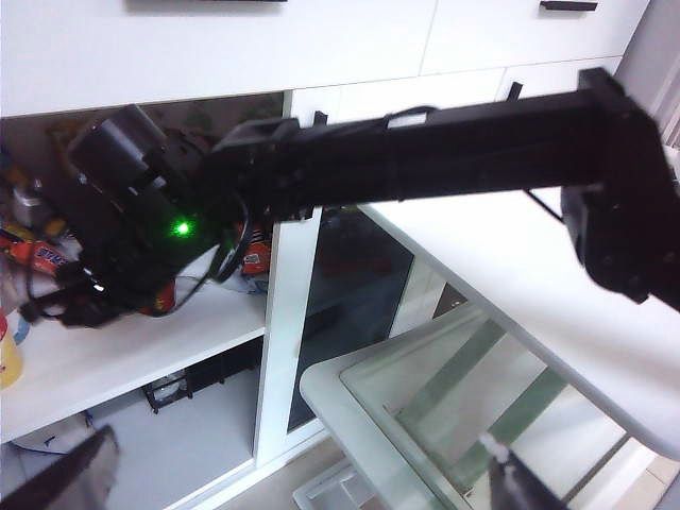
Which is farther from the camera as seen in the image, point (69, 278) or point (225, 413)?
point (225, 413)

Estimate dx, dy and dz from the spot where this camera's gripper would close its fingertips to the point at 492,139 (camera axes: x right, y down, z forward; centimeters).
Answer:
(9.3, -10.6, 18.7)

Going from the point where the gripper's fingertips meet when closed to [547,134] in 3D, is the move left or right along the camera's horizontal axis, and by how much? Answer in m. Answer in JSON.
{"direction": "right", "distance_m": 0.122}

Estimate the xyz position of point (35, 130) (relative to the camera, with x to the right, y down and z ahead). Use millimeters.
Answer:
(-612, -247, 946)

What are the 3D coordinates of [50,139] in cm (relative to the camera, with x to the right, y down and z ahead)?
(-59.6, -23.3, 96.8)

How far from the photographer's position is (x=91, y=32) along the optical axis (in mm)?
385

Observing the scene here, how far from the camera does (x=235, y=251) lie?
0.346 meters

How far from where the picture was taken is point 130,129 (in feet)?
1.074

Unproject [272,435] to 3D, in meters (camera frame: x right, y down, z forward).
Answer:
(-0.156, 0.364, 0.985)

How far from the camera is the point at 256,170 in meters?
0.313

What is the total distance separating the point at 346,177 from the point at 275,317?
49.0 cm

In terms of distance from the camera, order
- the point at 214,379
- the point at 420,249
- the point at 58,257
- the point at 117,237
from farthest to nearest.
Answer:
1. the point at 214,379
2. the point at 58,257
3. the point at 420,249
4. the point at 117,237

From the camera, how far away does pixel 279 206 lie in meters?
0.320

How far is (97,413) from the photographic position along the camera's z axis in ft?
3.466

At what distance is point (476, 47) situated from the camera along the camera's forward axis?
68.2 cm

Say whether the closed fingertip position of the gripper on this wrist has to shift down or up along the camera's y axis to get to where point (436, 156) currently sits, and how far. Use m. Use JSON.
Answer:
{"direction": "up", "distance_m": 0.098}

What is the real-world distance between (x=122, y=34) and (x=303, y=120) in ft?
0.707

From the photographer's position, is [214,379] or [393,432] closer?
[393,432]

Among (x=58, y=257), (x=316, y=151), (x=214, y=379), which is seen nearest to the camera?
(x=316, y=151)

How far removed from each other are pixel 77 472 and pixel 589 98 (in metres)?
0.290

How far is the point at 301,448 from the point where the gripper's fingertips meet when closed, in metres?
1.096

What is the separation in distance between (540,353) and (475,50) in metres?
0.449

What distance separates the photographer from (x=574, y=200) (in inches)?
11.32

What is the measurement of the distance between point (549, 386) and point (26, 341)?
757 mm

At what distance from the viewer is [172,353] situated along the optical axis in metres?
0.718

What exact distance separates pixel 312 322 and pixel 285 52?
468 millimetres
